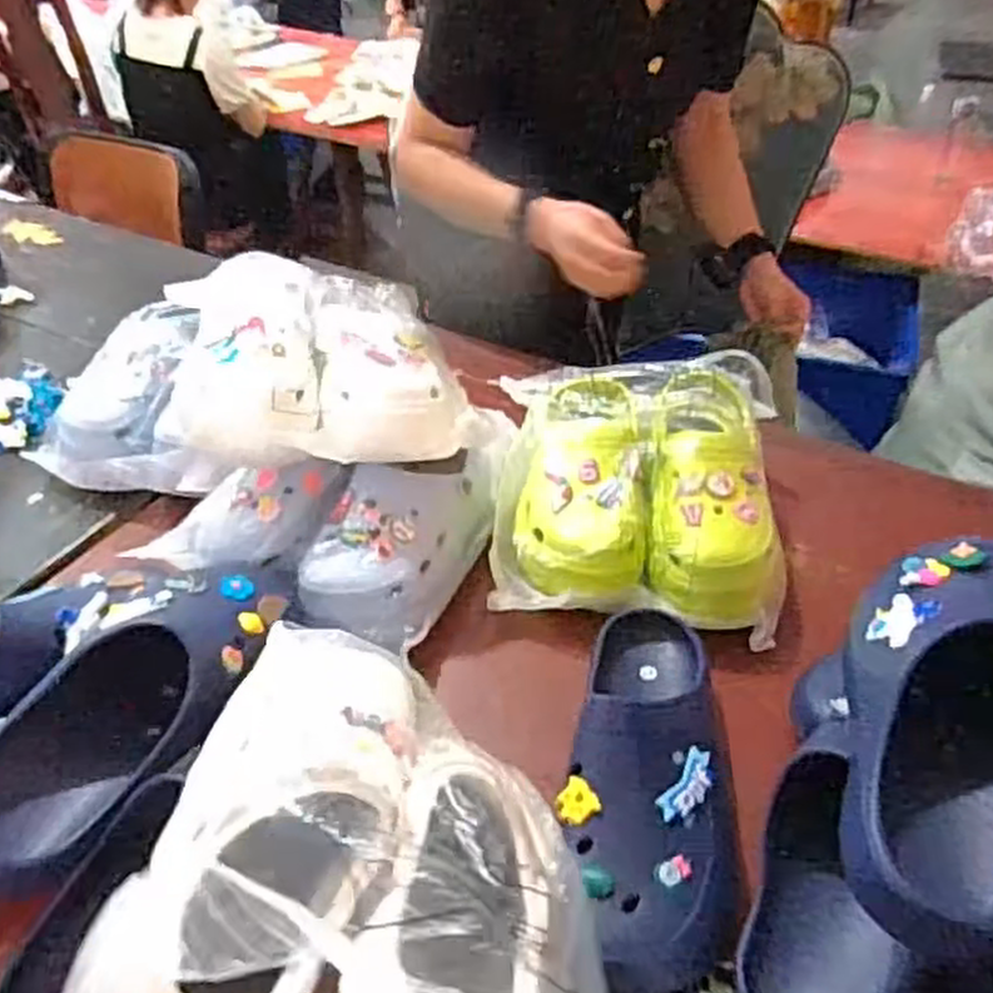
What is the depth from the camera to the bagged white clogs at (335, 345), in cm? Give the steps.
Edge pixels: (164, 414), (471, 414)
Physical size parallel to the image plane ≈ 28.3 cm
Size in the image = 471 − 164 = 307 px
Focal length ≈ 920 px
Depth = focal length × physical size ÷ size in the image = 920 × 28.3 ÷ 307 = 84.8 cm
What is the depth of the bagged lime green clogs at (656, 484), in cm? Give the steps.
Edge pixels: (489, 559), (786, 559)
Physical size parallel to the image plane ≈ 27.7 cm
Size in the image = 786 − 489 = 297 px
Depth = focal length × physical size ÷ size in the image = 920 × 27.7 ÷ 297 = 85.8 cm
